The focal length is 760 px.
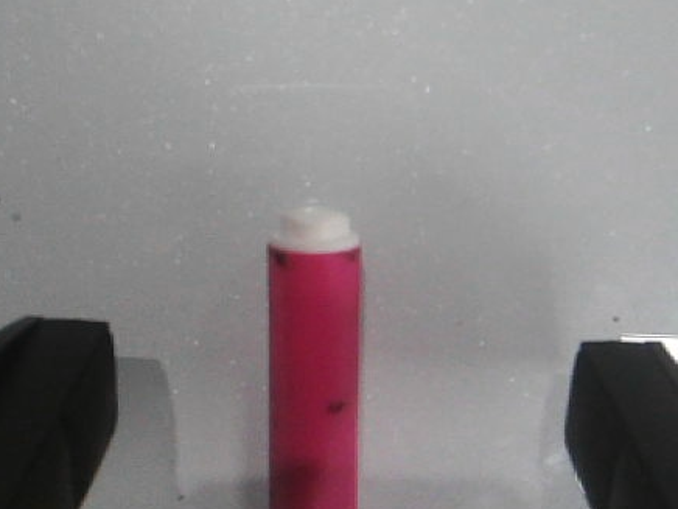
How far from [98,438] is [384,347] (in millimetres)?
56

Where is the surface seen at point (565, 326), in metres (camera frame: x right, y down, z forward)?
(0.042, 0.013, 0.141)

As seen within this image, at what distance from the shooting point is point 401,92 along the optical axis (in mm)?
135

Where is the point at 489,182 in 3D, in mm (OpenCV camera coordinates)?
(27, -13, 137)

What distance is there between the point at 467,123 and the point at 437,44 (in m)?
0.01

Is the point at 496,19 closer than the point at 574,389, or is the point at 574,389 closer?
the point at 574,389

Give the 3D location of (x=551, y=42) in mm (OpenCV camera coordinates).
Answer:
(38, -38, 133)

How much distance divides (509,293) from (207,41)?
0.07 metres

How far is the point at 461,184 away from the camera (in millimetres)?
137

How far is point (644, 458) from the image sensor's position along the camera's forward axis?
8.4cm

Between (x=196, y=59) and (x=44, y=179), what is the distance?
0.114ft

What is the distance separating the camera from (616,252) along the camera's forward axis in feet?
0.46

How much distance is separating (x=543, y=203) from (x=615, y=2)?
0.04m

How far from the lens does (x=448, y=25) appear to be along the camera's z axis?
5.23 inches

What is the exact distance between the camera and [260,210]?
0.14 meters

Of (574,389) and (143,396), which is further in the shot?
(143,396)

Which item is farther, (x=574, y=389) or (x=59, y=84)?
(x=59, y=84)

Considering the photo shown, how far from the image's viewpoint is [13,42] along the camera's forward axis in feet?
0.44

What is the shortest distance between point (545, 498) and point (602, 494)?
0.176 ft

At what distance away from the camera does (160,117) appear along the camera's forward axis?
13.6 cm

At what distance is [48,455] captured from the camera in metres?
0.08
